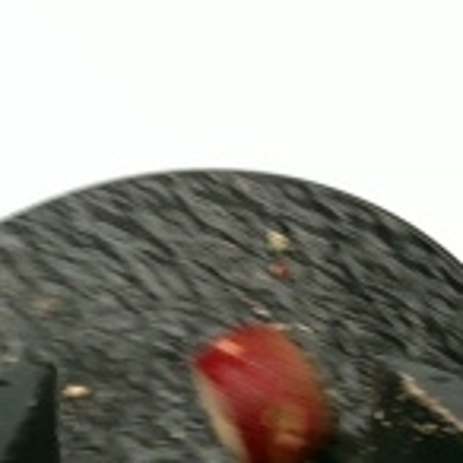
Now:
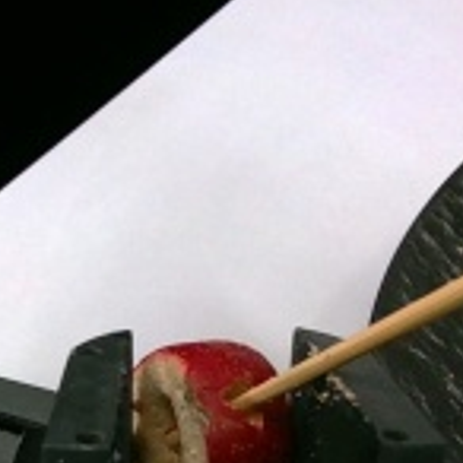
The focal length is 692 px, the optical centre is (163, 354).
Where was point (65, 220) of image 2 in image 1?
out of view
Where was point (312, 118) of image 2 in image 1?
out of view
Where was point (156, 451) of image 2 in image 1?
moved
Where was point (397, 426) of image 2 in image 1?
on the gripper
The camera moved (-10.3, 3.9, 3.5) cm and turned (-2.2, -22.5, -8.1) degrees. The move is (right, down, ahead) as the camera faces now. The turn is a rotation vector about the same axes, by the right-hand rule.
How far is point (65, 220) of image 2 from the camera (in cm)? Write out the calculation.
In image 1: out of view, so can't triangulate
Estimated depth ≈ 39.2 cm
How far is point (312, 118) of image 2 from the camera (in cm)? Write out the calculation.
In image 1: out of view, so can't triangulate
Estimated depth ≈ 31.7 cm
